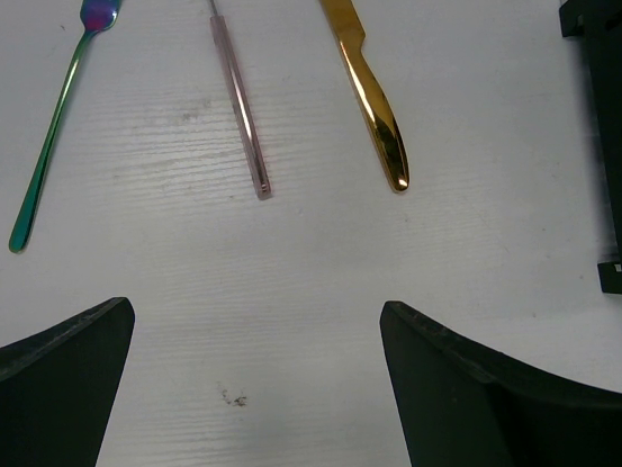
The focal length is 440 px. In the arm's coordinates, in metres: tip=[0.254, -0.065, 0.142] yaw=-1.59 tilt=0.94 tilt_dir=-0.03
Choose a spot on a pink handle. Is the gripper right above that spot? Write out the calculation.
Pink handle: at (227, 57)
Where the gripper would land: (260, 298)
Error right in the image ≈ -0.022 m
Error up in the image ≈ 0.153 m
Image right, in the arm's axes = (cos(yaw), sin(yaw)) = (cos(-1.59), sin(-1.59)) = (-0.019, -1.000)
Image up, in the arm's axes = (-sin(yaw), cos(yaw)) = (1.000, -0.019)
Move = error right × image right + error up × image up = -0.022 × (-0.019, -1.000) + 0.153 × (1.000, -0.019) = (0.153, 0.019) m
Target = tip + move = (0.254, -0.065) + (0.153, 0.019) = (0.407, -0.046) m
Length of the move = √(0.153² + 0.019²) = 0.154 m
Lined up (within 0.02 m)? 0.154 ≥ 0.02, so no
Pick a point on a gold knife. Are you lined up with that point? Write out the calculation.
Gold knife: at (375, 97)
Where the gripper would land: (260, 298)
Error right in the image ≈ 0.073 m
Error up in the image ≈ 0.127 m
Image right, in the arm's axes = (cos(yaw), sin(yaw)) = (cos(-1.59), sin(-1.59)) = (-0.019, -1.000)
Image up, in the arm's axes = (-sin(yaw), cos(yaw)) = (1.000, -0.019)
Move = error right × image right + error up × image up = 0.073 × (-0.019, -1.000) + 0.127 × (1.000, -0.019) = (0.126, -0.075) m
Target = tip + move = (0.254, -0.065) + (0.126, -0.075) = (0.380, -0.140) m
Length of the move = √(0.126² + (-0.075)²) = 0.147 m
Lined up (within 0.02 m)? 0.147 ≥ 0.02, so no
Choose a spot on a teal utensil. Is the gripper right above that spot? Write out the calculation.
Teal utensil: at (100, 5)
Where the gripper would land: (260, 298)
Error right in the image ≈ -0.105 m
Error up in the image ≈ 0.188 m
Image right, in the arm's axes = (cos(yaw), sin(yaw)) = (cos(-1.59), sin(-1.59)) = (-0.019, -1.000)
Image up, in the arm's axes = (-sin(yaw), cos(yaw)) = (1.000, -0.019)
Move = error right × image right + error up × image up = -0.105 × (-0.019, -1.000) + 0.188 × (1.000, -0.019) = (0.190, 0.101) m
Target = tip + move = (0.254, -0.065) + (0.190, 0.101) = (0.444, 0.036) m
Length of the move = √(0.190² + 0.101²) = 0.215 m
Lined up (within 0.02 m)? 0.215 ≥ 0.02, so no
